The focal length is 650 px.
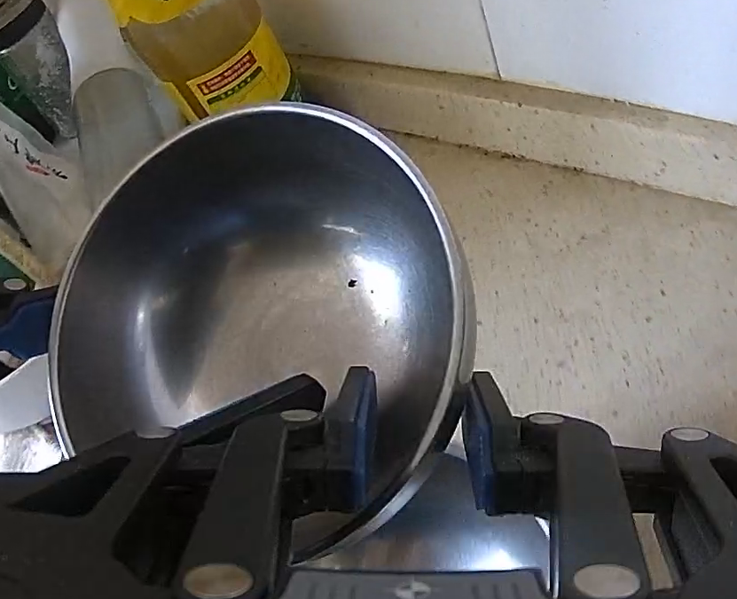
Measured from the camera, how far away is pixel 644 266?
29.5 cm

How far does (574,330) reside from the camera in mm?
293

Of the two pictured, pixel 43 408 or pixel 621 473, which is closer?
pixel 621 473

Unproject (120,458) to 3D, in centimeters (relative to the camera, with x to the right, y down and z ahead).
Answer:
(-3.4, 2.2, 8.4)

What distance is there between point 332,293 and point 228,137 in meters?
0.05

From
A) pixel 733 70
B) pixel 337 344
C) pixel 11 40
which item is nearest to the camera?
pixel 337 344

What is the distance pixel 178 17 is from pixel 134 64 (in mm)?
122

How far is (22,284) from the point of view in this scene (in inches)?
6.30

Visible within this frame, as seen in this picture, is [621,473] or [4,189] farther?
[4,189]

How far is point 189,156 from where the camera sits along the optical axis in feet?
0.52

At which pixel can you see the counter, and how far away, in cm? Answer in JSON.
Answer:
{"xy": [672, 289], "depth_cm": 28.4}

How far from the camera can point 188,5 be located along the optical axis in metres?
0.28

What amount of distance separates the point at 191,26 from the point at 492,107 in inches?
6.26

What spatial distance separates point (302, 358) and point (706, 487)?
4.37 inches

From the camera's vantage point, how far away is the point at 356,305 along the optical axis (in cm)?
16.3

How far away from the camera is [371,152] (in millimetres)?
137

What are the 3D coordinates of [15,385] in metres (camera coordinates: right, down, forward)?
(-0.191, 0.050, 0.321)

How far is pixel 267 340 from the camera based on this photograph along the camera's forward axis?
17.3cm
